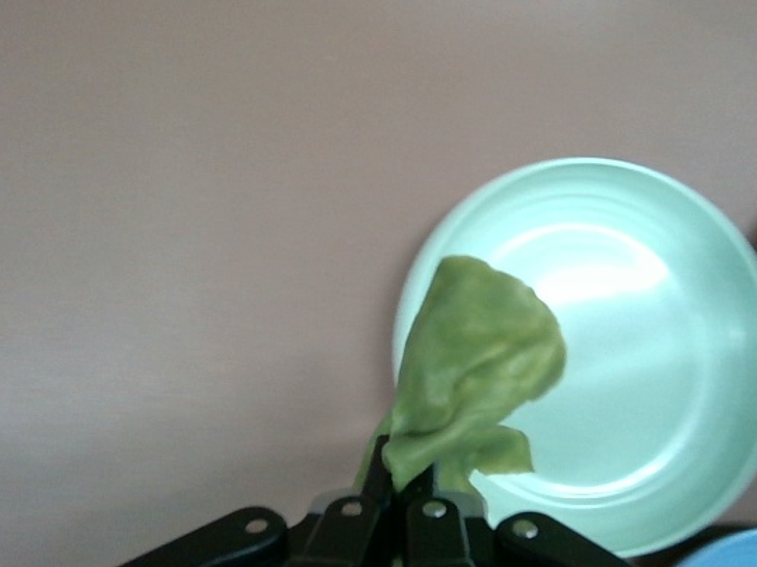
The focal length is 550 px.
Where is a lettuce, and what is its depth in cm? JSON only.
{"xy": [472, 356], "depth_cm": 15.3}
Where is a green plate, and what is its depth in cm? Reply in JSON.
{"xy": [662, 356], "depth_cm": 29.2}
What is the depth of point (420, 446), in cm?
14.0
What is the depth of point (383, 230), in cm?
29.5
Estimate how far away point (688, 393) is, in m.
0.294
